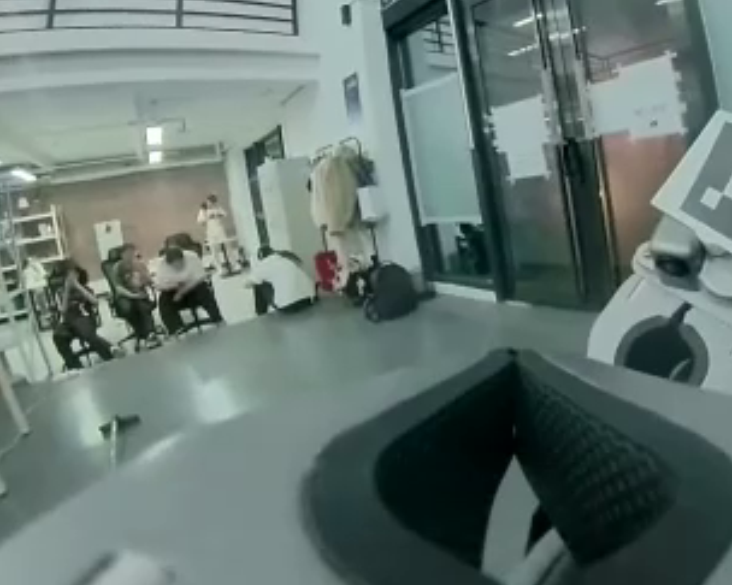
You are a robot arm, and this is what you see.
1. Is the surface at (497, 34) or is the surface at (367, 201) the farther one from the camera?
Options: the surface at (497, 34) | the surface at (367, 201)
the surface at (367, 201)
2. Is the surface at (304, 321) further away from the camera than the surface at (470, 97)?
Options: Yes | No
Yes
3. depth of the surface at (251, 140)
Options: 14.27 metres | 7.32 metres | 3.75 metres | 1.92 metres
7.32 metres
